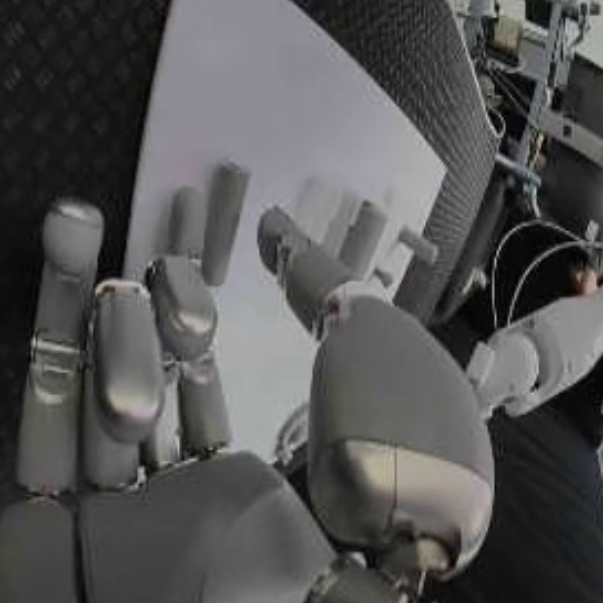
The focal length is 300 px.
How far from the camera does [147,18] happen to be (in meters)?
0.081

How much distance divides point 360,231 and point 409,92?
11.9cm

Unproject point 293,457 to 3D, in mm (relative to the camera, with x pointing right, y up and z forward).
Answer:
(-7, -213, 486)

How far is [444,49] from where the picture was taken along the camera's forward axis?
0.247m

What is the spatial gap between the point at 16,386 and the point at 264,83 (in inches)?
6.94

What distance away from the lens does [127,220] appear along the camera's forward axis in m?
0.113

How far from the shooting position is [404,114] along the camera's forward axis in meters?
0.236

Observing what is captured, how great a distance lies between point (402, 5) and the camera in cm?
17.4

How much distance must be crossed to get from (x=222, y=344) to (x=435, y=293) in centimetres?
62.9

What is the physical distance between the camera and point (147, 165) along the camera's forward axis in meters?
0.103

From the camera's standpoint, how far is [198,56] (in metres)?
0.098

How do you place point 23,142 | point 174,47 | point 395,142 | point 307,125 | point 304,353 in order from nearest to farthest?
point 23,142 → point 174,47 → point 307,125 → point 395,142 → point 304,353

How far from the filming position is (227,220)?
0.408ft

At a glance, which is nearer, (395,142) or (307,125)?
(307,125)

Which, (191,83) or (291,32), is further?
(291,32)

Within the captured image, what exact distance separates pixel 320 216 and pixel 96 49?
15.1 centimetres

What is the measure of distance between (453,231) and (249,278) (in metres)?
0.525

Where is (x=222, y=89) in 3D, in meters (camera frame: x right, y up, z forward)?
(-0.032, 0.075, 0.114)

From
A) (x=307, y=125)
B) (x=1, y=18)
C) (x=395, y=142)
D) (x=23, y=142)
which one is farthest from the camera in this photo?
(x=395, y=142)

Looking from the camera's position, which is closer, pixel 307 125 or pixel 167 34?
pixel 167 34

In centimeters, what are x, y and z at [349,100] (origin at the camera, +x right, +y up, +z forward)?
(3.5, 10.2, 17.6)

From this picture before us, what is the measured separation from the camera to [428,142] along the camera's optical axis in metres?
0.300

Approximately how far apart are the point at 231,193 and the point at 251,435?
0.239 meters
